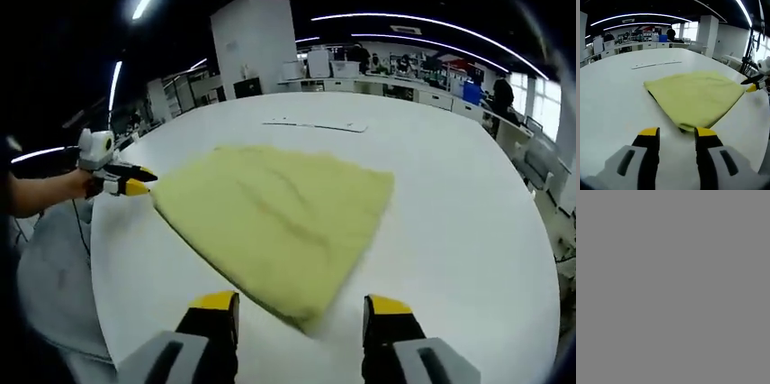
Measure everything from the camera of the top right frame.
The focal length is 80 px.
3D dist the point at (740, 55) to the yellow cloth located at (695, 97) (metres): 4.89
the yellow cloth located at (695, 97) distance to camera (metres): 0.21
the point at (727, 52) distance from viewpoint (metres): 3.57
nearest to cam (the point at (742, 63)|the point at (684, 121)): point at (684, 121)
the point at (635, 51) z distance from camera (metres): 0.71
